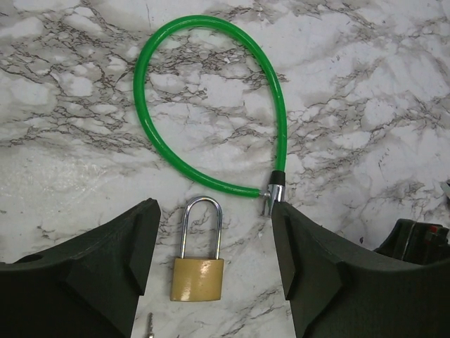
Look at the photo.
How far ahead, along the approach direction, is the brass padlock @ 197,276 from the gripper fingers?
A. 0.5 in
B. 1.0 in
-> B
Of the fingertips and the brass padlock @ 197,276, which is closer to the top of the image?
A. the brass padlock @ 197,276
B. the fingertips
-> B
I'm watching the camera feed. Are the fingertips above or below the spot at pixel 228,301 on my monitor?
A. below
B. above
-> B
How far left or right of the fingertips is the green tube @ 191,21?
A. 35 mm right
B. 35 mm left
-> B
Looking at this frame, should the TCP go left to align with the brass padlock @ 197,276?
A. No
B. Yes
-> B
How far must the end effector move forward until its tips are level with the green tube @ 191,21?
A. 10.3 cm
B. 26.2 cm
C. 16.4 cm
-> B
